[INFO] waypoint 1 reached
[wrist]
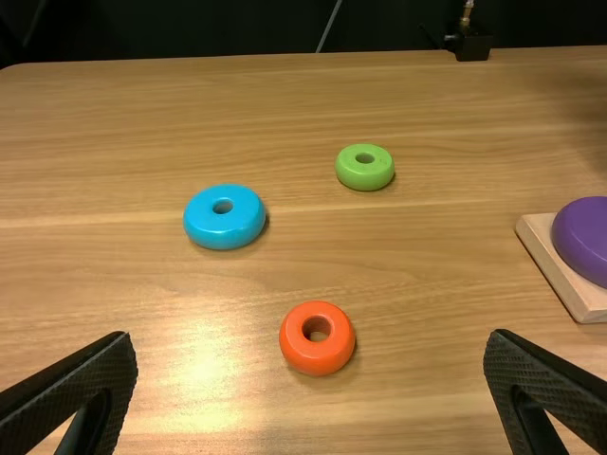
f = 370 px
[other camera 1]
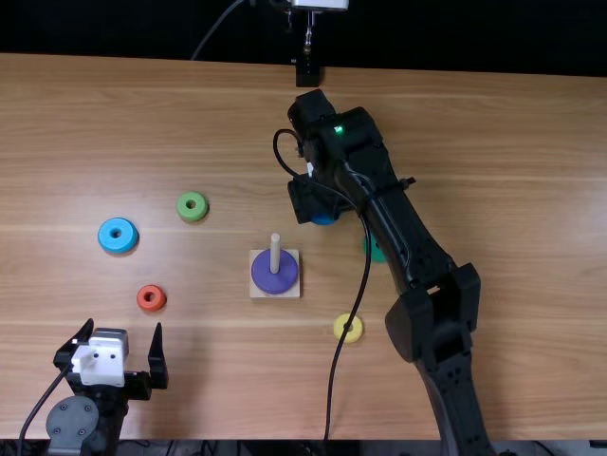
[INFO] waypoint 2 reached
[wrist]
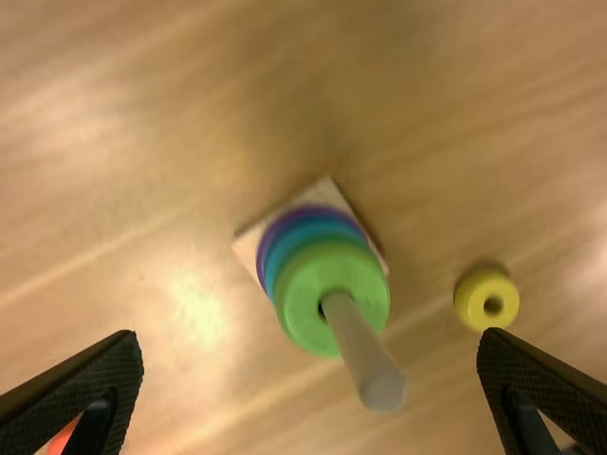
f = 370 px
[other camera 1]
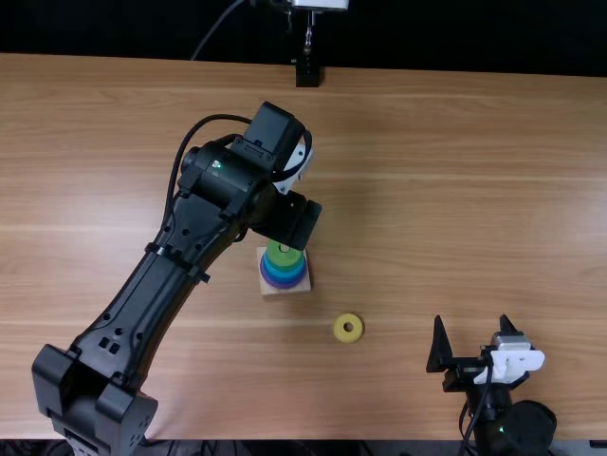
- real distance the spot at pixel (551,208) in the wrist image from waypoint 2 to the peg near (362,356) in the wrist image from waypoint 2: 0.27 metres
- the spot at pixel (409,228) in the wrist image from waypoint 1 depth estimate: 0.29 metres
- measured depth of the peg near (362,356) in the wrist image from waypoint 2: 0.11 metres
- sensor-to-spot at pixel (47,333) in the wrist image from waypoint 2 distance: 0.27 metres
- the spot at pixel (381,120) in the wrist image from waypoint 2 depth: 0.28 metres
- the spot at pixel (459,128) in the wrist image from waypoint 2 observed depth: 0.28 metres
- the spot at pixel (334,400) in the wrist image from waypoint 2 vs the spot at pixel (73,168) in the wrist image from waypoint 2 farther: the spot at pixel (334,400) in the wrist image from waypoint 2
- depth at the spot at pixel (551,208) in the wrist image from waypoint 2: 0.30 metres
